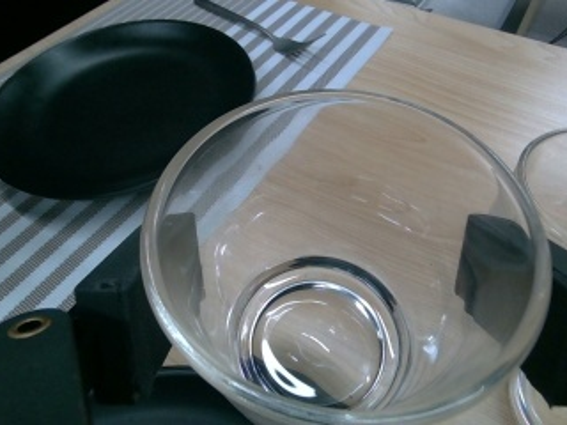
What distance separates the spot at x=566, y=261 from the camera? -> Around 73 millimetres.
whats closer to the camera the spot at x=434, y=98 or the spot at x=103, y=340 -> The spot at x=103, y=340.
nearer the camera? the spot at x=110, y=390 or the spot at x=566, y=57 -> The spot at x=110, y=390.
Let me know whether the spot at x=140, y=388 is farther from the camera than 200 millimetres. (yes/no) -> No.
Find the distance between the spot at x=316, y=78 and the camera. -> Around 344 millimetres.
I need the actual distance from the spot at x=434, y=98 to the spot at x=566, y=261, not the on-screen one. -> Around 278 millimetres.
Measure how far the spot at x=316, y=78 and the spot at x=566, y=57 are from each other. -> Around 229 millimetres.
